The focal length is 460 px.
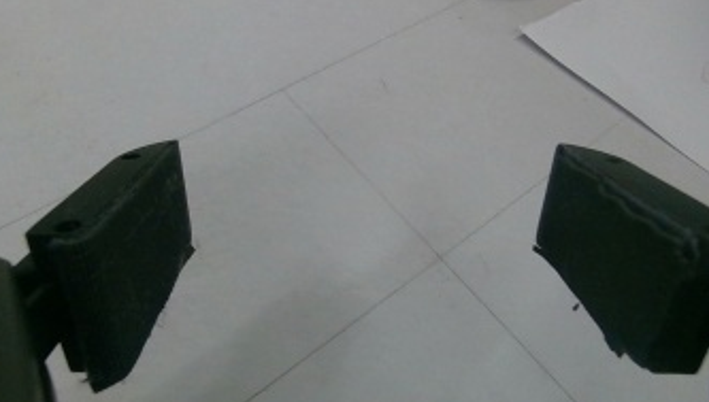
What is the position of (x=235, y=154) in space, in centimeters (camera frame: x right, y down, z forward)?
(-4.3, -1.7, 16.4)

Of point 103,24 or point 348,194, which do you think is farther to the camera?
point 103,24

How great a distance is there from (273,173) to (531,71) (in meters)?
0.12

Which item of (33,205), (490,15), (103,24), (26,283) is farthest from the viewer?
(490,15)

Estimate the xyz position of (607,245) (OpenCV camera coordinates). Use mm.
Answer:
(45, 8, 83)

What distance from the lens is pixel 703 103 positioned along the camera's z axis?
0.20 m

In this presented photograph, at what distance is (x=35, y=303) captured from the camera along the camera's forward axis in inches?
2.52

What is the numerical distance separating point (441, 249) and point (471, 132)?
0.05 meters

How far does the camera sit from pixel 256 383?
12.3cm

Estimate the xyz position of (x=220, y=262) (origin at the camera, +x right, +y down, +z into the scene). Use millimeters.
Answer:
(-42, 19, 141)

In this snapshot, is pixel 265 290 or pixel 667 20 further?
pixel 667 20

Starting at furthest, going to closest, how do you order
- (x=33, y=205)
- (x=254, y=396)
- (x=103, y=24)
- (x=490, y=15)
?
(x=490, y=15) → (x=103, y=24) → (x=33, y=205) → (x=254, y=396)

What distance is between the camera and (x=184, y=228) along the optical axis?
99 millimetres

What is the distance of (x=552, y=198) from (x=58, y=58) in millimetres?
192

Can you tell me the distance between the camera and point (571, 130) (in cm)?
18.4

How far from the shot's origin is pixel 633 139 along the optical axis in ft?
0.60

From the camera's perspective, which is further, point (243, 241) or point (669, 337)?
point (243, 241)

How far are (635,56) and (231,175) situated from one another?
0.18m

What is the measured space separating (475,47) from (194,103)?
0.12m

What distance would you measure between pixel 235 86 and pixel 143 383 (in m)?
0.11

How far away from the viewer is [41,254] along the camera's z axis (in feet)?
0.21

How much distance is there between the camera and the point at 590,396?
13.0cm

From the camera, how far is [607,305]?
8.4 cm
